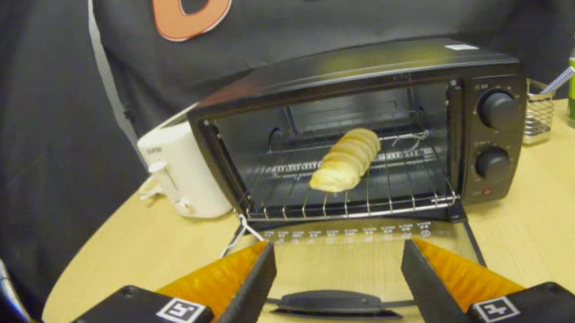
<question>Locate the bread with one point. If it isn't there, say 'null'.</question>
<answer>column 346, row 159</answer>
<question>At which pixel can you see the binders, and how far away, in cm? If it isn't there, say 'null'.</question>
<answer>null</answer>
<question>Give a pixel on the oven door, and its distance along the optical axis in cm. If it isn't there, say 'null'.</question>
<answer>column 350, row 270, 23.6 cm</answer>
